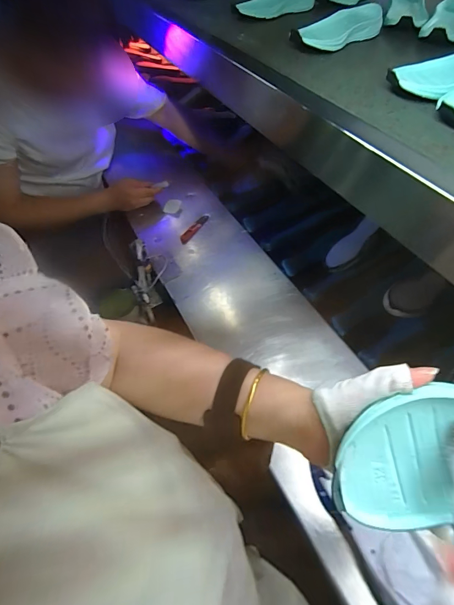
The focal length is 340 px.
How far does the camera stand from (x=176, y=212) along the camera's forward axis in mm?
913

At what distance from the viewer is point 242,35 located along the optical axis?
22.55 inches

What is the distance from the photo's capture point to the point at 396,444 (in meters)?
0.268

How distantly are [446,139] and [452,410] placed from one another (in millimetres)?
307

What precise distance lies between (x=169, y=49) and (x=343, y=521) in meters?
0.984

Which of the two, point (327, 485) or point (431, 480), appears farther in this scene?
point (327, 485)

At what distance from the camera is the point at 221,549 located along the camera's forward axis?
29.8 cm

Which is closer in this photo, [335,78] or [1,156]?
[335,78]

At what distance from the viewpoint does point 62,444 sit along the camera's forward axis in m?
0.226

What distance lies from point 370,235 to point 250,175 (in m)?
0.367

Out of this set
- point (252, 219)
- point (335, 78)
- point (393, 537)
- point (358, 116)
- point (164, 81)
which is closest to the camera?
point (358, 116)

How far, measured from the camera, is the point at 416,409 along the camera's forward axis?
26.3 cm

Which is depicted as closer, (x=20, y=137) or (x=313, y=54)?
(x=313, y=54)

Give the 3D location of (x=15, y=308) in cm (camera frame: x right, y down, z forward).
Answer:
(-13.1, -0.3, 24.9)

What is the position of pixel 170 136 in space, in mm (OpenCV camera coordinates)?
(-184, -570, 1098)

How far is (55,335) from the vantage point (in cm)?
25.8

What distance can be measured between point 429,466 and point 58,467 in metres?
0.244

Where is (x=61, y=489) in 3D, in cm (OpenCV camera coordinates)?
(-8.1, 8.9, 21.7)

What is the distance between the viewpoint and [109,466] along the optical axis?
243mm

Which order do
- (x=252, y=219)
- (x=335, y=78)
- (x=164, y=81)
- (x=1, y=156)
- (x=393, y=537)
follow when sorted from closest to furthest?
(x=335, y=78), (x=393, y=537), (x=1, y=156), (x=252, y=219), (x=164, y=81)

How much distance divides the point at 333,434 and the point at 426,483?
2.91 inches

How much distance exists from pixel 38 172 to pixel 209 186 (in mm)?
424

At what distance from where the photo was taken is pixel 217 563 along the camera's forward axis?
11.28 inches
